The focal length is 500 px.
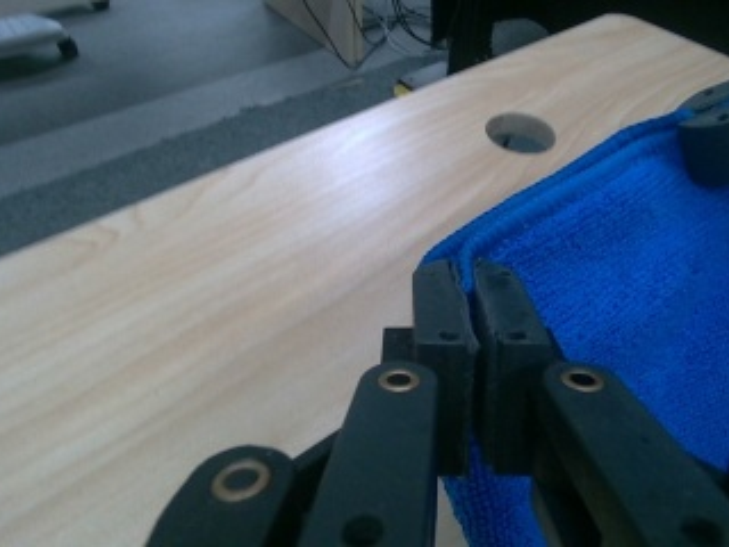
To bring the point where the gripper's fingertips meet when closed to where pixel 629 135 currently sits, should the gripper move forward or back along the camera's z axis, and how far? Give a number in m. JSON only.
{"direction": "forward", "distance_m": 0.022}

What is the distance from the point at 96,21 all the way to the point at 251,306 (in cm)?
188.9

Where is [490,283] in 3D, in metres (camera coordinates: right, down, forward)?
(0.024, 0.002, 0.093)

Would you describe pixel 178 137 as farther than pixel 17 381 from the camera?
Yes

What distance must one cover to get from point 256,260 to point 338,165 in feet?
0.29

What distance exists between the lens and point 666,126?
5.32 inches

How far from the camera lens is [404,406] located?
0.06 metres

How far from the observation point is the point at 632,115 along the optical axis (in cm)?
35.2

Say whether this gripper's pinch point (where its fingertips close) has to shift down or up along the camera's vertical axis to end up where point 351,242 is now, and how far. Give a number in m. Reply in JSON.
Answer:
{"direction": "up", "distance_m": 0.024}

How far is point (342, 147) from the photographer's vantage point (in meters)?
0.33

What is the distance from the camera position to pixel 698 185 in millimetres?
139

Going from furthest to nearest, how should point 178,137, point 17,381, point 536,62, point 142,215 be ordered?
point 178,137 > point 536,62 > point 142,215 > point 17,381

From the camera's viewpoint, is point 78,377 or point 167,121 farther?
point 167,121

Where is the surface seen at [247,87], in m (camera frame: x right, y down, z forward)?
(-0.335, -0.538, 1.464)

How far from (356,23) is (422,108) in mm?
1272

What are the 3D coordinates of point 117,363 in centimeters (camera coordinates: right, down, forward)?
(-10.7, 3.9, 22.6)

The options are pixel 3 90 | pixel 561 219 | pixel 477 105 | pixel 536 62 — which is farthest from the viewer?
pixel 3 90

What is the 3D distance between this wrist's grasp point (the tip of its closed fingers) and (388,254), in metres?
0.15

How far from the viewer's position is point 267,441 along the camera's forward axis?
0.661ft

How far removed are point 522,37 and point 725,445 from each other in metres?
1.57

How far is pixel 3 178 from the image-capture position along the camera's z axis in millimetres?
1216

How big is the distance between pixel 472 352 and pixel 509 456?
0.02 m

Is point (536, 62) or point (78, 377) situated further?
point (536, 62)

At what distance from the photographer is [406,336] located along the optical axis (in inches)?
3.45

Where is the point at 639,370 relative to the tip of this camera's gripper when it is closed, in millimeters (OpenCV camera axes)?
(56, 20, 19)

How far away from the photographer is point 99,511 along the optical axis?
0.19 metres

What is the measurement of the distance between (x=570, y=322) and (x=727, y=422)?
78 millimetres
